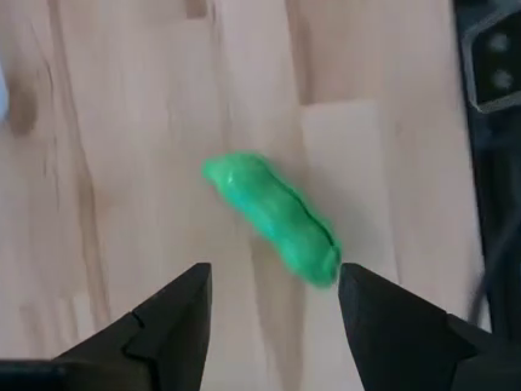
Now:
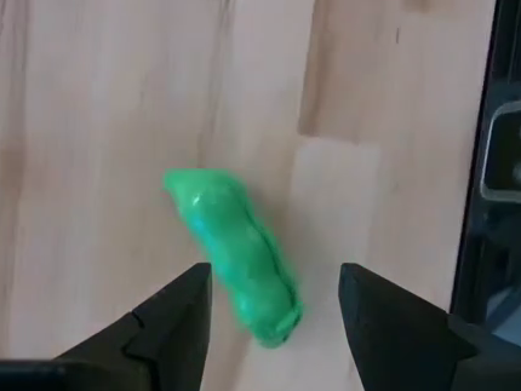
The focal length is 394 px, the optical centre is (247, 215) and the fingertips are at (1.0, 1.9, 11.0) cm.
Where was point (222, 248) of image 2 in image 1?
[261, 213]
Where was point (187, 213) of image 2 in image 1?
[225, 191]
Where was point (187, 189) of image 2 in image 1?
[220, 173]
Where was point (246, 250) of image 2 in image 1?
[282, 209]
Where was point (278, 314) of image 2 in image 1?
[319, 255]
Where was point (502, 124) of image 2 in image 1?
[475, 45]
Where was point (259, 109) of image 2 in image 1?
[263, 95]
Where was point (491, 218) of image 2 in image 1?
[493, 131]
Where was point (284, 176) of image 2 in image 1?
[298, 143]
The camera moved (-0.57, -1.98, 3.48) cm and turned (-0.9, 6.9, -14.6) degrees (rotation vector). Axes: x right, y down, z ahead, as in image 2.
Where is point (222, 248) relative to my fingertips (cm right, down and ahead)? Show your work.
Same point in image 1: (261, 213)
Lens distortion: small
Corrected for the turn = (261, 213) rotated by (0.9, -6.9, 14.6) degrees = (215, 204)
Disparity in y = 204 − 248 = -44 px
Pixels from centre = 204 − 215 = -11 px
Depth = (focal length × move down − pixels from centre × move ahead) ÷ disparity = (394 × (-1.98) − (-11) × 3.48) ÷ (-44) = (-780.12 − (-38.28)) ÷ (-44) = -741.84 ÷ (-44) = 16.9 cm
Right of the camera = (x − centre x) × depth ÷ focal length = (222 − 247) × 16.9 ÷ 394 = -1.1 cm
Down from the camera = (y − centre y) × depth ÷ focal length = (248 − 215) × 16.9 ÷ 394 = 1.4 cm
From the fingertips = (right, down, depth) − fingertips = (-1.1, 1.4, 16.9) − (1.0, 1.9, 11.0) = (-2.1, -0.5, 5.9) cm
Between the fingers? no
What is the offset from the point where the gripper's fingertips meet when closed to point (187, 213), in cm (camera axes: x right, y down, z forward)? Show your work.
Same point in image 1: (225, 191)
Lens distortion: small
Corrected for the turn = (225, 191) rotated by (0.9, -6.9, 14.6) degrees = (185, 174)
Disparity in y = 174 − 213 = -39 px
Pixels from centre = 174 − 215 = -41 px
Depth = (focal length × move down − pixels from centre × move ahead) ÷ disparity = (394 × (-1.98) − (-41) × 3.48) ÷ (-39) = (-780.12 − (-142.68)) ÷ (-39) = -637.44 ÷ (-39) = 16.3 cm
Right of the camera = (x − centre x) × depth ÷ focal length = (187 − 247) × 16.3 ÷ 394 = -2.5 cm
Down from the camera = (y − centre y) × depth ÷ focal length = (213 − 215) × 16.3 ÷ 394 = -0.1 cm
From the fingertips = (right, down, depth) − fingertips = (-2.5, -0.1, 16.3) − (1.0, 1.9, 11.0) = (-3.5, -2.0, 5.3) cm
Between the fingers? no
